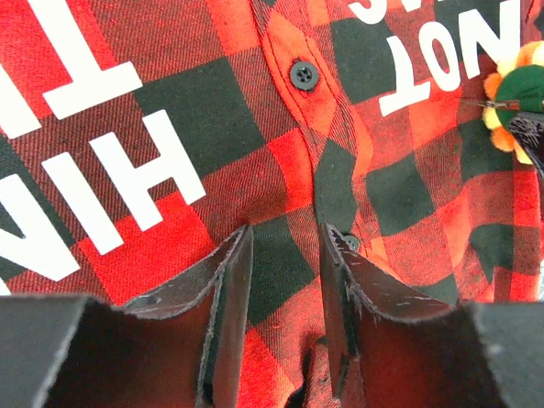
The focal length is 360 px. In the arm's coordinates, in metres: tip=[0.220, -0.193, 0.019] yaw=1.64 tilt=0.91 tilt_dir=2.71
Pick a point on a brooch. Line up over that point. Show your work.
Brooch: at (530, 82)
Going straight down, the gripper lands at: (274, 230)
Error right in the image: about 0.129 m
Error up in the image: about 0.068 m
Image right, in the arm's axes = (cos(yaw), sin(yaw)) = (cos(1.64), sin(1.64)) = (-0.069, 0.998)
Image up, in the arm's axes = (-sin(yaw), cos(yaw)) = (-0.998, -0.069)
Move = error right * image right + error up * image up = 0.129 * (-0.069, 0.998) + 0.068 * (-0.998, -0.069) = (-0.077, 0.124) m
Goal = tip + move = (0.220, -0.193) + (-0.077, 0.124) = (0.143, -0.069) m
Length of the move = sqrt((-0.077)^2 + 0.124^2) = 0.146 m
Lined up before moving (within 0.02 m)? 0.146 >= 0.02, so no
